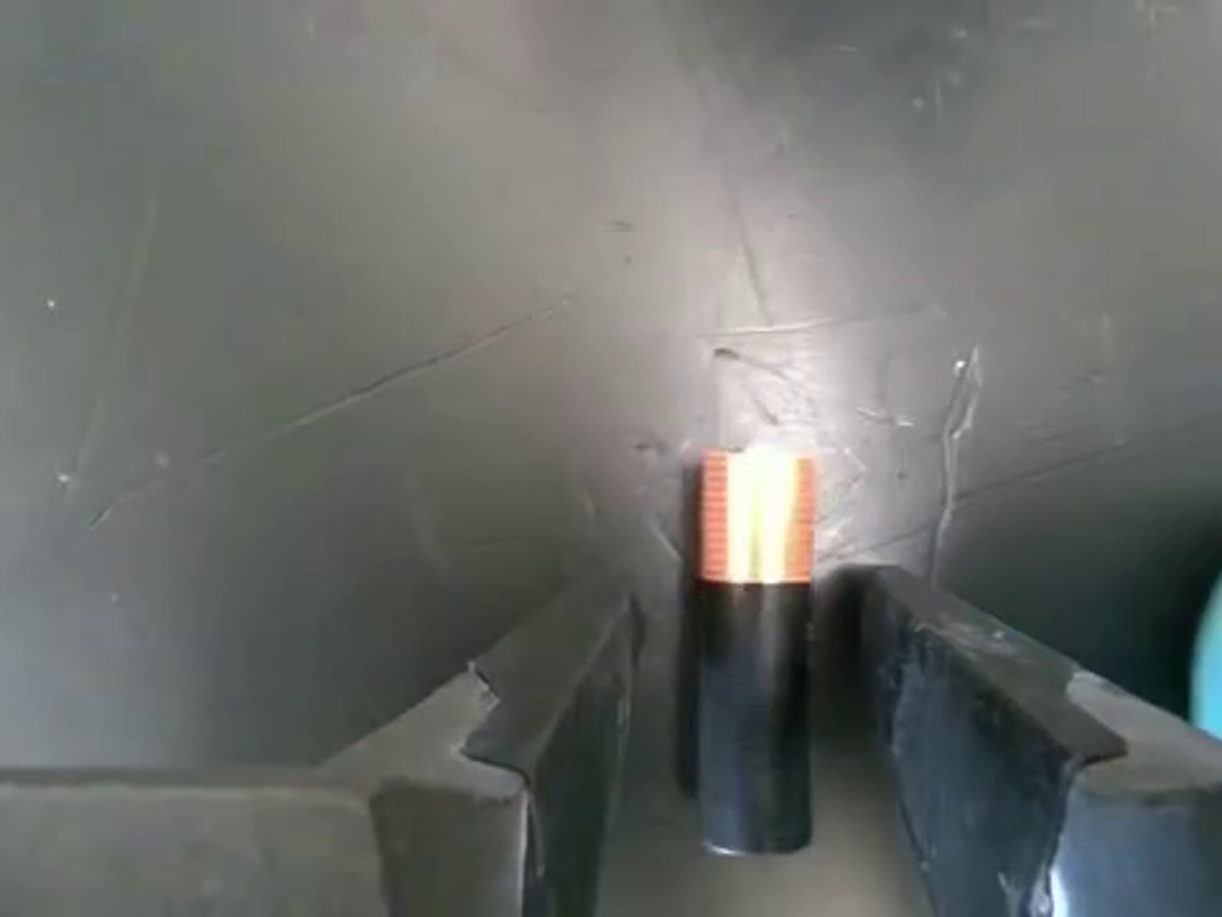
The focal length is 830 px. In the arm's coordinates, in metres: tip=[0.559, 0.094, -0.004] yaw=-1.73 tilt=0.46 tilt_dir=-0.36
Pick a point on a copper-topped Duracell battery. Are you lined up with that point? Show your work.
Copper-topped Duracell battery: at (757, 482)
Going straight down, the gripper lands at: (734, 603)
Gap right in the image ≈ 0.000 m
Gap up in the image ≈ 0.015 m
Image right, in the arm's axes = (cos(yaw), sin(yaw)) = (cos(-1.73), sin(-1.73)) = (-0.159, -0.987)
Image up, in the arm's axes = (-sin(yaw), cos(yaw)) = (0.987, -0.159)
Move = gap right * image right + gap up * image up = 0.000 * (-0.159, -0.987) + 0.015 * (0.987, -0.159) = (0.015, -0.002) m
New position = tip + move = (0.559, 0.094) + (0.015, -0.002) = (0.574, 0.092) m
Distance to move = sqrt(0.015^2 + (-0.002)^2) = 0.015 m
Lined up (within 0.02 m)? 0.015 < 0.02, so yes
